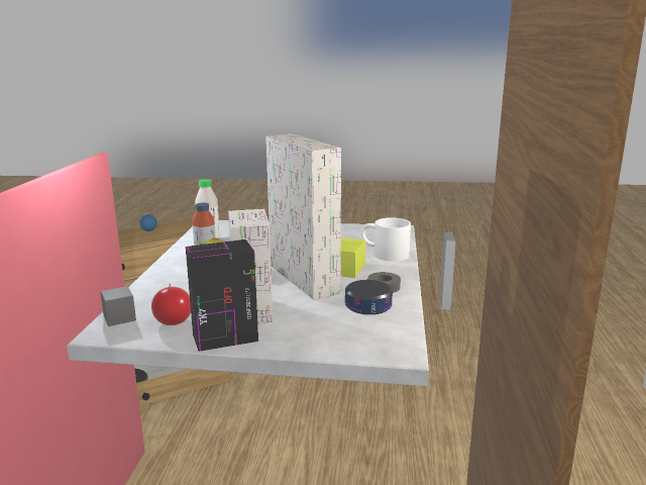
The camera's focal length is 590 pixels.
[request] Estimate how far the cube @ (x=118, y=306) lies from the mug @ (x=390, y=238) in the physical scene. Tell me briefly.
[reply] Somewhere around 1.9 feet.
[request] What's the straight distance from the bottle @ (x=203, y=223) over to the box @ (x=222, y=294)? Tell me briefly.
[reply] Close to 1.4 feet.
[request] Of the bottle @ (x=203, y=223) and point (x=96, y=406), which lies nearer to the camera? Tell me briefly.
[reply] The closer one is the bottle @ (x=203, y=223).
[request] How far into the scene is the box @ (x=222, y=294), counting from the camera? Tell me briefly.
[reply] It's roughly 3.0 feet from the lens.
